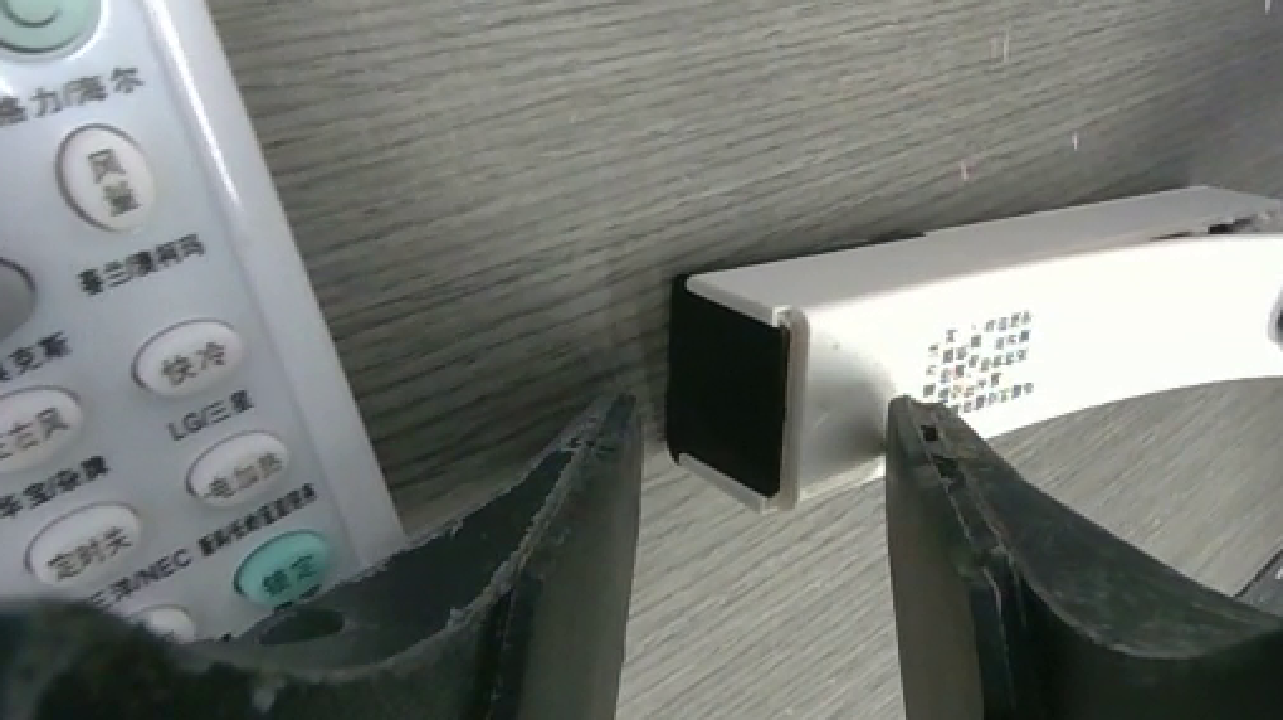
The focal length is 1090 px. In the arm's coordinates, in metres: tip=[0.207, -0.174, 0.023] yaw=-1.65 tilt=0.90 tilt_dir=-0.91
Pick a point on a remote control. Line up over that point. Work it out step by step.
Remote control: pixel (46, 419)
Going straight down, the gripper lands at: (774, 419)
Gap right in the picture ≈ -0.082 m
Gap up in the picture ≈ 0.029 m
Picture right, in the arm's axes = (cos(yaw), sin(yaw)) = (cos(-1.65), sin(-1.65)) = (-0.079, -0.997)
Picture up, in the arm's axes = (-sin(yaw), cos(yaw)) = (0.997, -0.079)
Move = gap right × picture right + gap up × picture up = -0.082 × (-0.079, -0.997) + 0.029 × (0.997, -0.079) = (0.035, 0.079) m
Target = tip + move = (0.207, -0.174) + (0.035, 0.079) = (0.242, -0.095) m
Length of the move = √(0.035² + 0.079²) = 0.086 m
Lined up before the move (within 0.02 m)? 0.086 ≥ 0.02, so no
